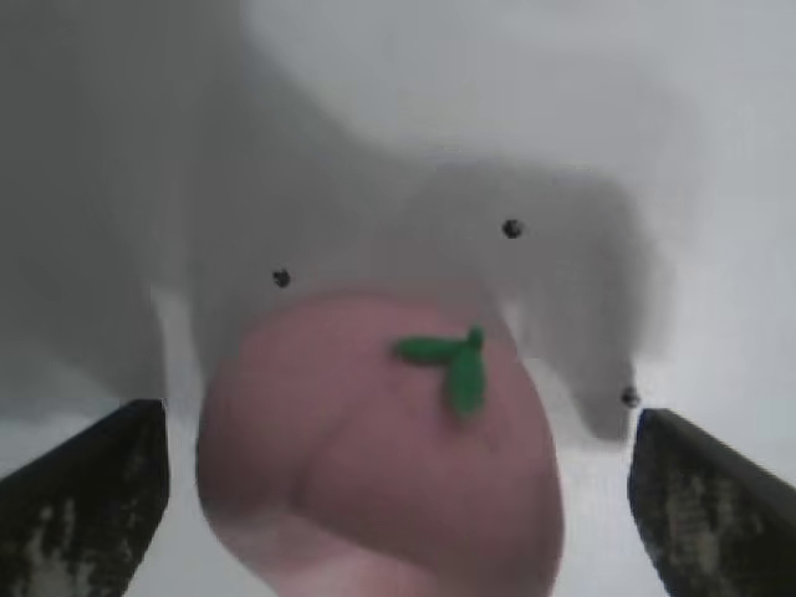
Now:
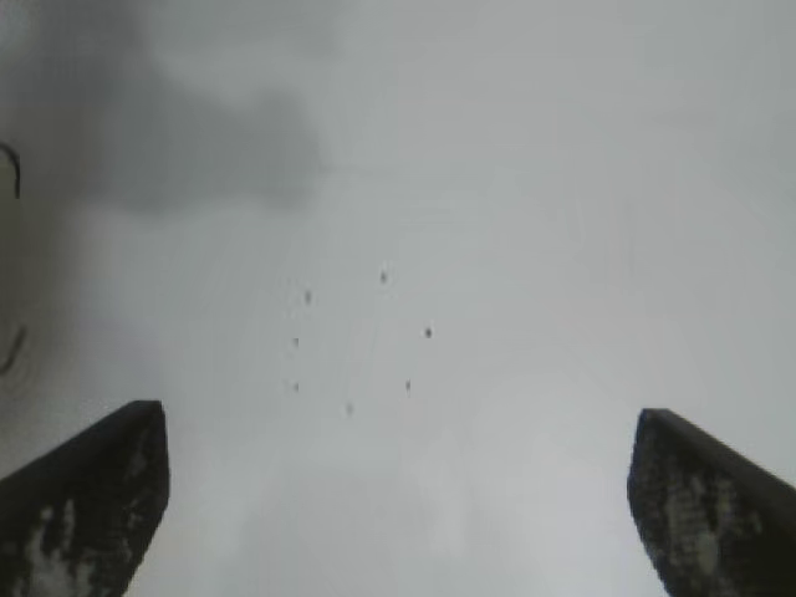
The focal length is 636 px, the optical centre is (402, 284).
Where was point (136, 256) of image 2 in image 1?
out of view
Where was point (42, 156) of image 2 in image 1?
out of view
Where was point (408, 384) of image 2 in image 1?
out of view
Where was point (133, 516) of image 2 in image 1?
on the gripper
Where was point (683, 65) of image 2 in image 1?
out of view
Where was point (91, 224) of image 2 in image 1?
out of view
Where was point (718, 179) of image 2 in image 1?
out of view
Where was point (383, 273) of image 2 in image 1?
out of view
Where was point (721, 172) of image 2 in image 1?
out of view
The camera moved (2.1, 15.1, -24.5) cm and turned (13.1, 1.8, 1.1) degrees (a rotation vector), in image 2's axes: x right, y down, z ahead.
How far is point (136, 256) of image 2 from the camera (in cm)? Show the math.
In image 1: out of view, so can't triangulate
Estimated depth: about 37.0 cm
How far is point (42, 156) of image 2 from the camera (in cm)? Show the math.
In image 1: out of view, so can't triangulate
Estimated depth: about 37.0 cm
